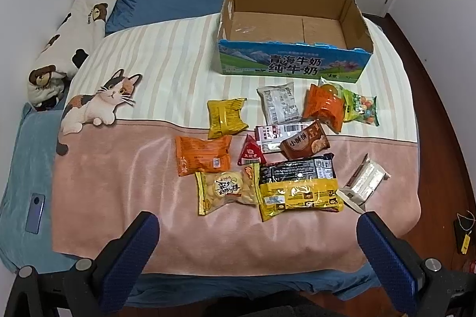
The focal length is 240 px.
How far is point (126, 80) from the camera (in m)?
0.454
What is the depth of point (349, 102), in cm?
45.3
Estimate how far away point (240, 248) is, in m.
0.371
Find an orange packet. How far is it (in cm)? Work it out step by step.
Position in the image: (197, 154)
Endpoints: (176, 156), (229, 155)
Size in pixels = sqrt((229 - 176)^2 + (156 - 155)^2) = 53 px
Actual size: about 9.4 cm
Distance = focal length * actual size / size in pixels = 240 * 9.4 / 53 = 42.6 cm
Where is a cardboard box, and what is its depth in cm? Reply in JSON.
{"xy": [275, 28], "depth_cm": 53.8}
